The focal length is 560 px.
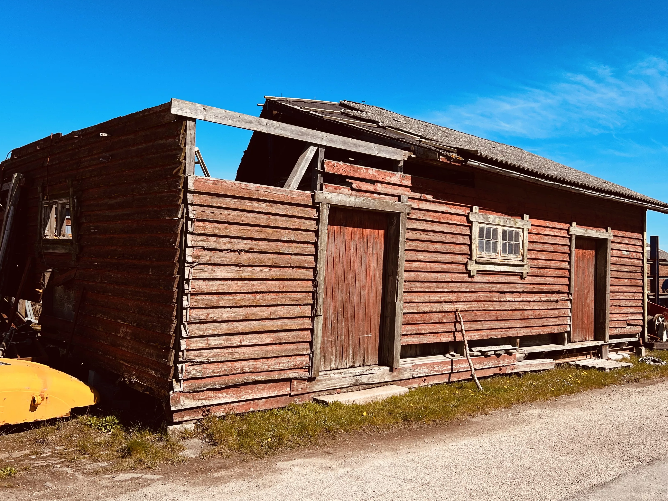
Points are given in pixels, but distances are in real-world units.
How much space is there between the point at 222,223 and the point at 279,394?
7.73ft

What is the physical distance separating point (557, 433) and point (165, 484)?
4.80 meters

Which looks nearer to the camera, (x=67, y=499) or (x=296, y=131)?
(x=67, y=499)

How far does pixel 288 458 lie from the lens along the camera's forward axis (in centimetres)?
578

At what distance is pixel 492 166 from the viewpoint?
9583 millimetres

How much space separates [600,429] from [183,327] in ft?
17.9

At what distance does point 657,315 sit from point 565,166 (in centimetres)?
494

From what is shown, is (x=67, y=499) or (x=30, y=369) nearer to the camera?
(x=67, y=499)

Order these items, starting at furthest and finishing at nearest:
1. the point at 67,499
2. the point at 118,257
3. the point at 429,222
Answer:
the point at 429,222 → the point at 118,257 → the point at 67,499

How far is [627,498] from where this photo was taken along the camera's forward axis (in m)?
5.11

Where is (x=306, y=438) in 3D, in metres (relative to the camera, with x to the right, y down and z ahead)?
(-0.31, 2.10, 6.36)

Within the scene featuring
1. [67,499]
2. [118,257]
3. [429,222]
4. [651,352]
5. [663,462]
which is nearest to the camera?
[67,499]

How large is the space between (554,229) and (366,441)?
7.26 m

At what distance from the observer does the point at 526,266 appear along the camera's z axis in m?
11.1

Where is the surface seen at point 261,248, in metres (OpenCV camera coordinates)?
(-0.91, -0.03, 6.99)

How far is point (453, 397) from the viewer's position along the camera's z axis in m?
8.56

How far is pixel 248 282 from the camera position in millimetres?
6882

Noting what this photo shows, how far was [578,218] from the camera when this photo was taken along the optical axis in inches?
491

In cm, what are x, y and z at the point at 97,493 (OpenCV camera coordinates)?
(-200, 205, 475)

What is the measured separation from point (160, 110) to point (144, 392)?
3.41 m

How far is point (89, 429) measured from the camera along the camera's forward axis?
642 centimetres

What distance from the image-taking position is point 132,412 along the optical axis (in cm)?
705

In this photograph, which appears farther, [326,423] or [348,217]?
[348,217]
